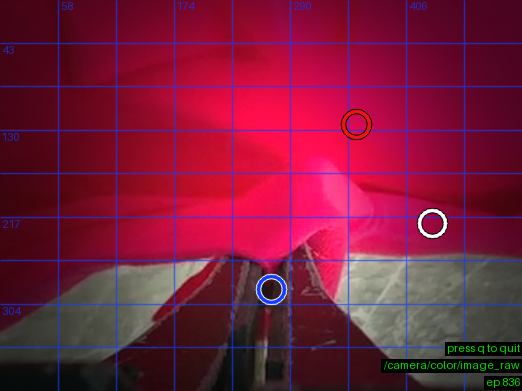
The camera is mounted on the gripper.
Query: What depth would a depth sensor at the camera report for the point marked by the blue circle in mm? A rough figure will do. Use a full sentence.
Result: Looking through the camera, the point marked by the blue circle is about 117 millimetres away.
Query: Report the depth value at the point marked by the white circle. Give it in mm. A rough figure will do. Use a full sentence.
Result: The camera is separated from the point marked by the white circle by 426 millimetres.
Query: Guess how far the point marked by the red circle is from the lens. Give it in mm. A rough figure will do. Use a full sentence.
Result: The distance between the lens and the point marked by the red circle is 374 millimetres.
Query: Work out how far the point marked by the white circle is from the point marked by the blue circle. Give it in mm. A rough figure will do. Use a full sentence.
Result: Going straight from the point marked by the white circle to the point marked by the blue circle covers 326 millimetres.
